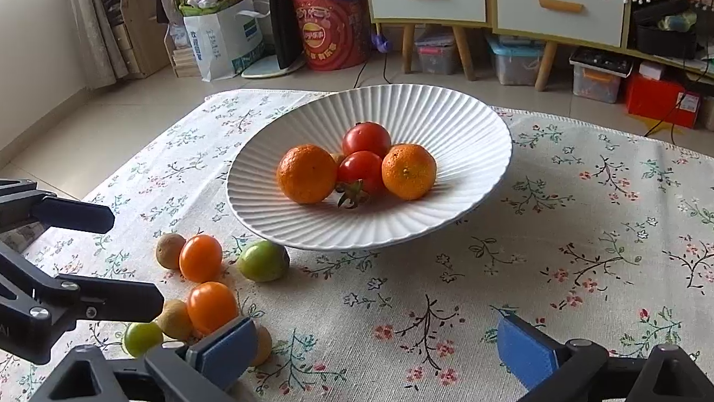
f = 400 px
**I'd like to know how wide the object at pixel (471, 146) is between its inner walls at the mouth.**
about 19.2 centimetres

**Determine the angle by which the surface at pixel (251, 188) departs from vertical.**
about 62 deg

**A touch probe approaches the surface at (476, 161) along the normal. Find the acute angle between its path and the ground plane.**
about 61 deg

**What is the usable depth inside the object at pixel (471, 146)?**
about 3.1 centimetres

